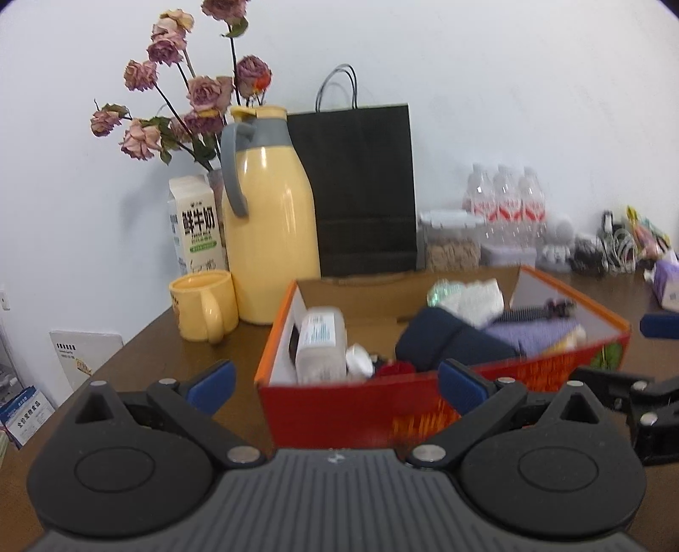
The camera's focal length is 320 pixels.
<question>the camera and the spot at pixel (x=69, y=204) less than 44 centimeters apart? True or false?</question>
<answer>false</answer>
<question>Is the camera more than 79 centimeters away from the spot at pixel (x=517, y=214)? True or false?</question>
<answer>false</answer>
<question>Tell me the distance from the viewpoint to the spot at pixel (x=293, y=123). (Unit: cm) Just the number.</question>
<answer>51.5</answer>
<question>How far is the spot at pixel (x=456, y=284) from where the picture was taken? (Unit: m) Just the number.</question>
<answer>0.386</answer>
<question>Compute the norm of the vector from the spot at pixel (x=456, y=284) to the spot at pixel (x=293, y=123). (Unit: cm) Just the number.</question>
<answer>39.3</answer>
